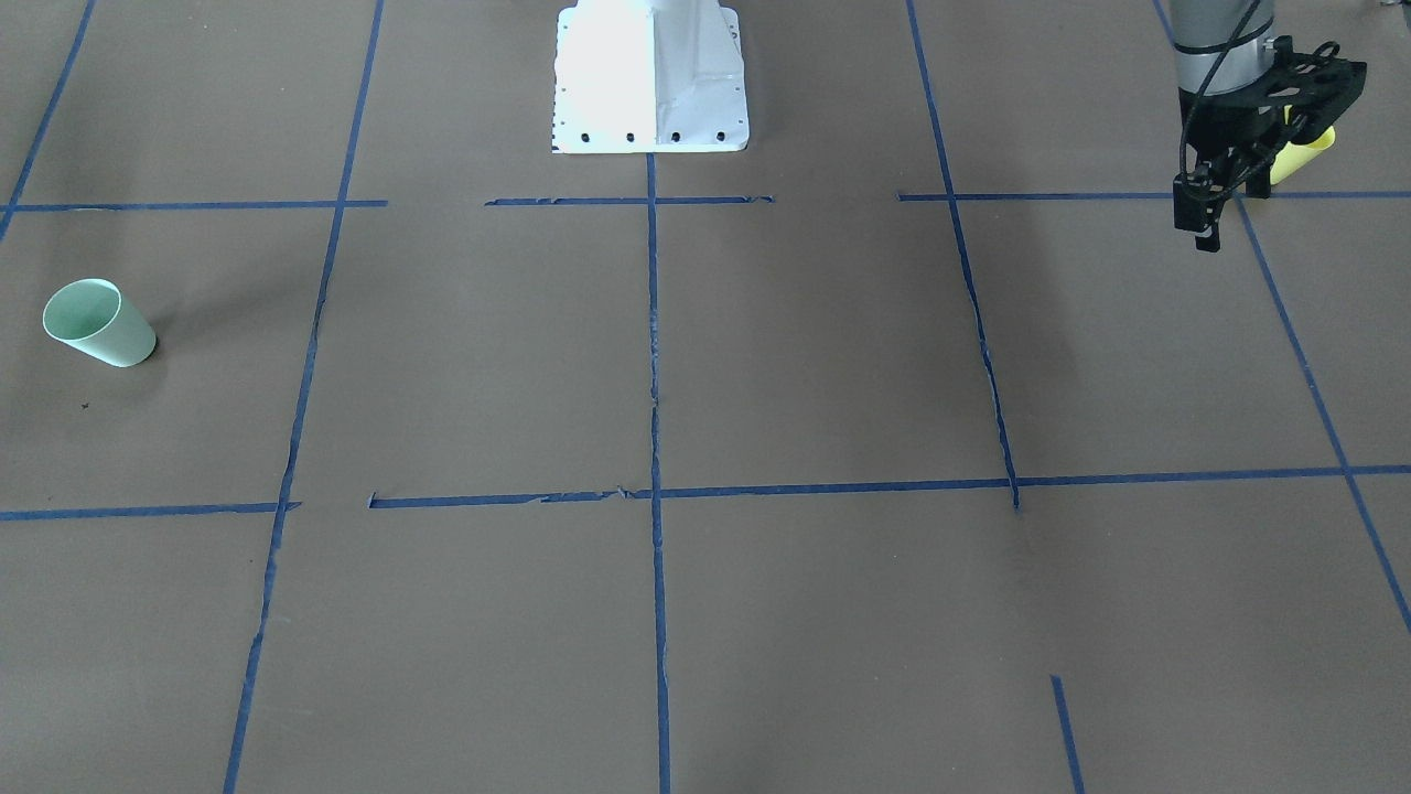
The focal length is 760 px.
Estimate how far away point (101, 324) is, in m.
0.81
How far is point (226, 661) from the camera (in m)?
0.75
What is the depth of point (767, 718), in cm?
74.7
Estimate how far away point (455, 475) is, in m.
0.84
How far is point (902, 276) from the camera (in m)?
0.97
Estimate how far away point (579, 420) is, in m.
0.87
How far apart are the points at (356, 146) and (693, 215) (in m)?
0.46
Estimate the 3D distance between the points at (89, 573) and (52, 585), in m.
0.04
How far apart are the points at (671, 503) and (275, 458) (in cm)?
43.9
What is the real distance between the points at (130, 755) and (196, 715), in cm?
6.3
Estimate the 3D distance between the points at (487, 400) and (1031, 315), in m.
0.67
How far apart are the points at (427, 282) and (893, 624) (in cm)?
67.0
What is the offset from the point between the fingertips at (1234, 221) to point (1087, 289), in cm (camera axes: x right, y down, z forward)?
-6.8, 4.6, 17.2
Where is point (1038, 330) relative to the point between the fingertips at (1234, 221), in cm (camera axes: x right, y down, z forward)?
-14.2, 10.1, 14.4
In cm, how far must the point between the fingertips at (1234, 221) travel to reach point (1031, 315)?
22.9
